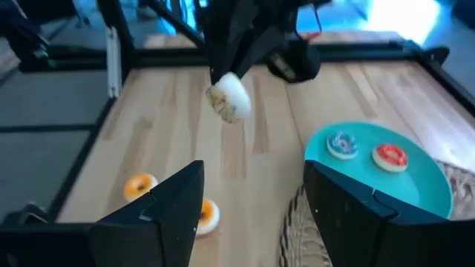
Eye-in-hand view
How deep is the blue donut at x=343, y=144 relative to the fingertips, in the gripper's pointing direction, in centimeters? Approximately 26.1 centimeters.
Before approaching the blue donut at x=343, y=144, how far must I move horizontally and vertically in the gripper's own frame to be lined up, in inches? Shift 6.4 inches to the right and 3.9 inches down.
